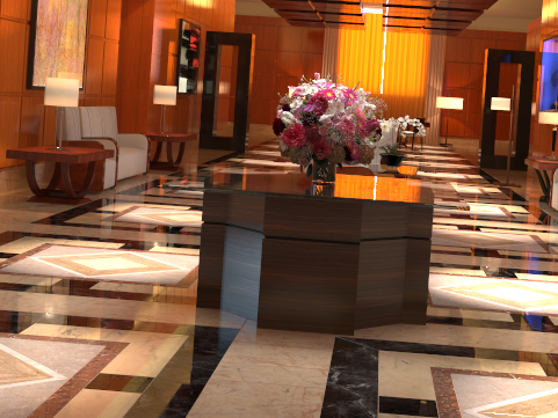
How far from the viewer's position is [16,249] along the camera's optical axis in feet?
25.0

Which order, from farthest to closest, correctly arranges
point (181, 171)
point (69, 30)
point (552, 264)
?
point (181, 171), point (69, 30), point (552, 264)

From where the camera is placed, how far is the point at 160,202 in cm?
1128

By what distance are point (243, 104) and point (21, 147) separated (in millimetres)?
10376

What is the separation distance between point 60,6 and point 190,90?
8.78 meters

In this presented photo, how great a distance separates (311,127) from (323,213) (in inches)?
24.2

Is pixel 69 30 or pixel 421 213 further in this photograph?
pixel 69 30

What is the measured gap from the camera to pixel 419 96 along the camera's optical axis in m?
32.6

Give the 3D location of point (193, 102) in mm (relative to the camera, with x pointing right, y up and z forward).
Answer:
(-1808, 2251, 21652)

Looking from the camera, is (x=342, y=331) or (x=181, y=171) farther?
(x=181, y=171)

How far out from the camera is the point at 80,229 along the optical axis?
8819 millimetres

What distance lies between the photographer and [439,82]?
106ft

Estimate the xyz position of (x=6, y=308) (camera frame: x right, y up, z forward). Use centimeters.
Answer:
(-147, -53, 570)

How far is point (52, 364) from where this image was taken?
4664 millimetres

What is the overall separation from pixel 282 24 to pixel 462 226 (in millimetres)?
22989

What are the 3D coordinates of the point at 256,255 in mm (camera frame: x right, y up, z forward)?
(-120, -252, 5723)

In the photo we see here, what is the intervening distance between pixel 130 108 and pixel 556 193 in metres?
7.44

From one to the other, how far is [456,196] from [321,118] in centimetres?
88

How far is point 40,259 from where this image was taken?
23.8 feet

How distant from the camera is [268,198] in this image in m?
5.50

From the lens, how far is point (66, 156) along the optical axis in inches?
398

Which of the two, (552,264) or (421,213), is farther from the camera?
(552,264)

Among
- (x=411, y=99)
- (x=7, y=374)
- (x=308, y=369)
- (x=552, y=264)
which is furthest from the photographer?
(x=411, y=99)
